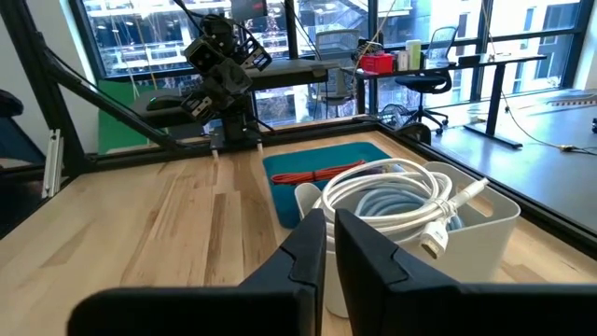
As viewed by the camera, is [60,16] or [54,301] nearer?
[54,301]

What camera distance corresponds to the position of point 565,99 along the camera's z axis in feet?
12.32

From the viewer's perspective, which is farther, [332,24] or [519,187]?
[332,24]

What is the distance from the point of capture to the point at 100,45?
3.04 metres

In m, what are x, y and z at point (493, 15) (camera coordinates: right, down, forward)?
(2.403, -1.945, 3.795)

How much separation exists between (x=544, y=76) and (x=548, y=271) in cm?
516.0

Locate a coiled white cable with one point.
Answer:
[417,218]

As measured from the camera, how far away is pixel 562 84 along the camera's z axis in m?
4.23

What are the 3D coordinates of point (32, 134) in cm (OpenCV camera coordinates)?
(-249.6, -31.2, 274.2)

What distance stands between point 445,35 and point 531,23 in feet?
5.37

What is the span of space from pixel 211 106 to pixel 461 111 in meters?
3.90

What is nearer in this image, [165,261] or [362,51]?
[165,261]

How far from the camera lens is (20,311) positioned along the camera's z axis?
31.4 centimetres

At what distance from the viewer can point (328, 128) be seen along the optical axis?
2.635 ft

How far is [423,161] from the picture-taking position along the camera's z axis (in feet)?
1.92

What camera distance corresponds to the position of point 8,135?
2.48 m

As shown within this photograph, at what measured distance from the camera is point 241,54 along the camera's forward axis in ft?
1.81

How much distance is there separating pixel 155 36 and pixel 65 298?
11.259ft
